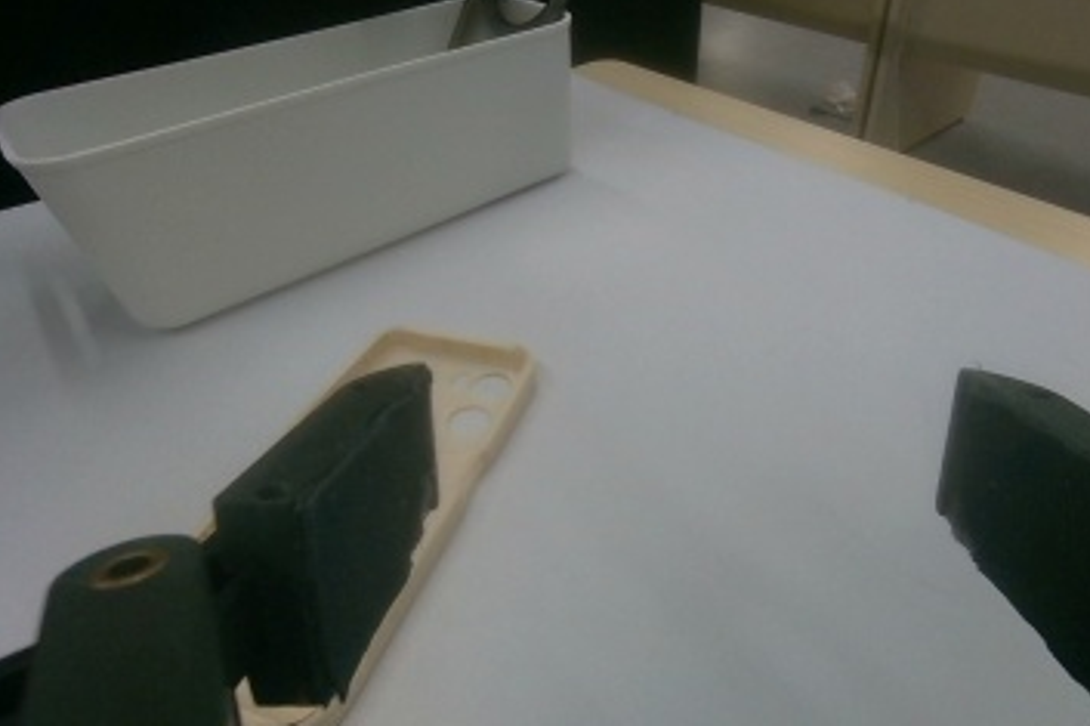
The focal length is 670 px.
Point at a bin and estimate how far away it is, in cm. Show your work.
Pixel: (304, 171)
Edge pixels: (60, 221), (570, 96)
Span in the image = sqrt((570 - 60)**2 + (221 - 96)**2) = 525 px
Actual span ~ 25.6 cm
Depth = focal length * actual span / span in the image = 670 * 25.6 / 525 = 32.7 cm
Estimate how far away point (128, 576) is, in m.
0.06
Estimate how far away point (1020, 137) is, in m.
2.02
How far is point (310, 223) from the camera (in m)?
0.34
